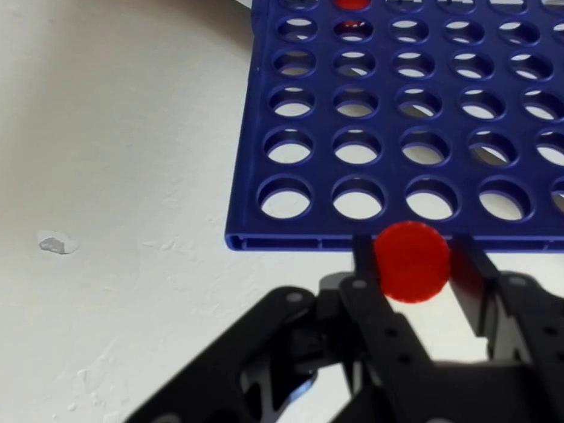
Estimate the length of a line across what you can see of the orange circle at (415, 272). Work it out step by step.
Real span ≈ 3.0 cm
Edge pixels: (406, 221), (421, 301)
Span in the image = √((421 - 406)² + (301 - 221)²) = 81 px
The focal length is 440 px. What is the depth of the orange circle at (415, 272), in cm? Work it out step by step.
Depth = focal length · real span / span in the image = 440 · 3.0 / 81 = 16.3 cm
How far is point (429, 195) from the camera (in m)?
0.222
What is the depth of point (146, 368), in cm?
25.2
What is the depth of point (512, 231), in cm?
19.8
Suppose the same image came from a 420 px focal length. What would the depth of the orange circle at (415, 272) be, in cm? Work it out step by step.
Depth = focal length · real span / span in the image = 420 · 3.0 / 81 = 15.6 cm
